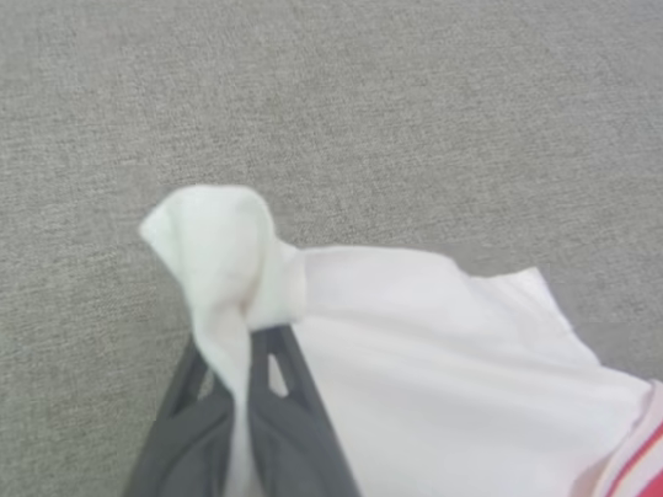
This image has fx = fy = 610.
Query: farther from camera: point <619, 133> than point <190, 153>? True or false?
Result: True
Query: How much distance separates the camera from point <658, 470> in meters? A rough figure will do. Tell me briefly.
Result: Its depth is about 0.20 meters.
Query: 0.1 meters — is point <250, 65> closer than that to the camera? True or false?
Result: False
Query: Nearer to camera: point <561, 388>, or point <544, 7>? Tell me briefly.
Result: Point <561, 388> is nearer the lens.
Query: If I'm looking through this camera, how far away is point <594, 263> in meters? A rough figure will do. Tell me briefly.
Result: Approximately 0.23 meters.
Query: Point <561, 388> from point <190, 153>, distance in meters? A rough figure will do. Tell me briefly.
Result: Approximately 0.15 meters.
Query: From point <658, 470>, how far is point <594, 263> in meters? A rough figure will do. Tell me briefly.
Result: Approximately 0.07 meters.
